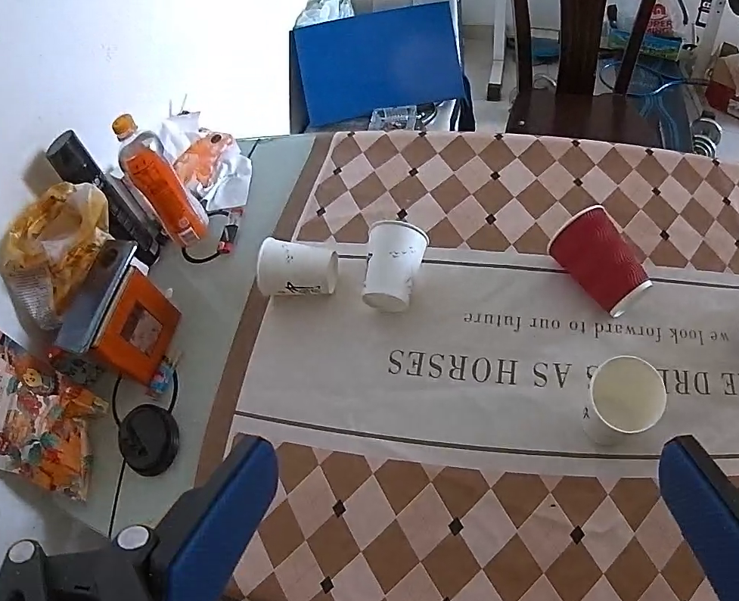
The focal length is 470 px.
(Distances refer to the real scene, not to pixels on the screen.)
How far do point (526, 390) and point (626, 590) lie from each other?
0.245 m

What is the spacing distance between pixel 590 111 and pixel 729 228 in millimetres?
810

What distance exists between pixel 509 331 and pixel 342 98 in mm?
935

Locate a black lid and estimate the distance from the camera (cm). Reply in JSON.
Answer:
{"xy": [149, 439], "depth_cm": 51.9}

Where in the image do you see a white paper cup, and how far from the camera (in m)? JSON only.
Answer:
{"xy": [625, 401], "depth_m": 0.407}

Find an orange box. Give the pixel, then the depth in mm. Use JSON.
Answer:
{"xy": [134, 324], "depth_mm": 543}

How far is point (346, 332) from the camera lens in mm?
562

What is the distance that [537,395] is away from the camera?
469 millimetres

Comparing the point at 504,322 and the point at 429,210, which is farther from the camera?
the point at 429,210

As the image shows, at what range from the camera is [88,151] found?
591 millimetres

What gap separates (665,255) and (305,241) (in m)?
0.496

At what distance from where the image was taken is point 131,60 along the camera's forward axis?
2.047ft

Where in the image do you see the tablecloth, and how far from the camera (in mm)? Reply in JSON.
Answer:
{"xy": [463, 517], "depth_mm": 422}

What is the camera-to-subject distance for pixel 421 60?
45.50 inches

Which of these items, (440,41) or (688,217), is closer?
(688,217)

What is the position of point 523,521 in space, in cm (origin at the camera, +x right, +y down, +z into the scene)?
(14.5, 22.1, 40.5)

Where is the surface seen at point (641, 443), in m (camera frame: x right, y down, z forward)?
(0.281, 0.154, 0.412)

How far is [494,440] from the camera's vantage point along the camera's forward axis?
45.6 cm

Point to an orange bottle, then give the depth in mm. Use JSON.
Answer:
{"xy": [160, 188], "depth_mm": 594}

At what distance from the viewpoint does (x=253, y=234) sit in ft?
2.243

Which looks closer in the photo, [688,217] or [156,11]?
[688,217]

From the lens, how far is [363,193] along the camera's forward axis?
67.7 cm

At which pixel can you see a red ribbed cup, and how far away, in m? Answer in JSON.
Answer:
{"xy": [599, 260], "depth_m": 0.462}
